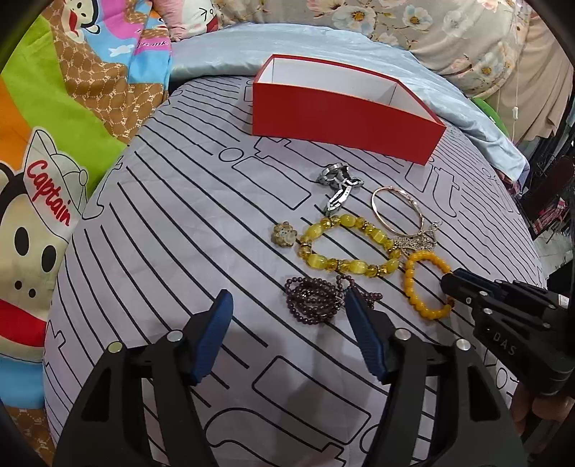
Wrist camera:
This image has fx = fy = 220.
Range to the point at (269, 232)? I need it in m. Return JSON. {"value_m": 0.169}
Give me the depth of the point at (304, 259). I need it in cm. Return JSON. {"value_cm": 16.1}
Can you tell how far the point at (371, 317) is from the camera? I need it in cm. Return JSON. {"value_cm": 8.7}
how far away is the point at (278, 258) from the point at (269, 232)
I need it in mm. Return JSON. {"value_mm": 22}
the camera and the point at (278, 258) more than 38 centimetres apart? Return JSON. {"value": false}
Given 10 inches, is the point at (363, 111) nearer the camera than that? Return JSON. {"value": true}
